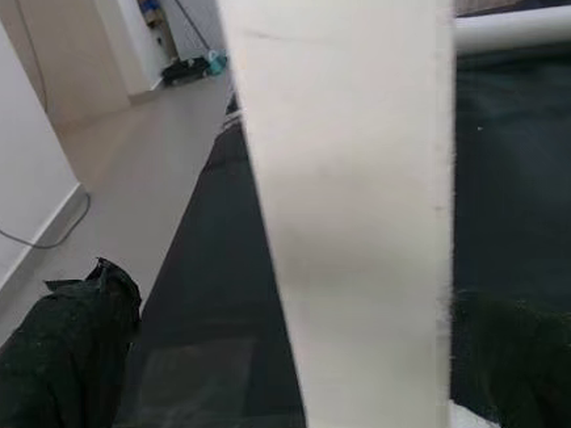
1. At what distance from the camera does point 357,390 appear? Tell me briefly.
About 100 mm.
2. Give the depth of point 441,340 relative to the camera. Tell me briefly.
That's 92 mm.
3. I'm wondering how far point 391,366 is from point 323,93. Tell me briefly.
My estimate is 51 mm.
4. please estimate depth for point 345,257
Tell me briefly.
Roughly 85 mm.
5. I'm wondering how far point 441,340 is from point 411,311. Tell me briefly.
Estimated: 9 mm.
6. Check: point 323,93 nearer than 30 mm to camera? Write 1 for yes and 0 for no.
0
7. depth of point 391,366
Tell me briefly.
It's 95 mm away.
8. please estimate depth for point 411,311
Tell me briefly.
Close to 89 mm.
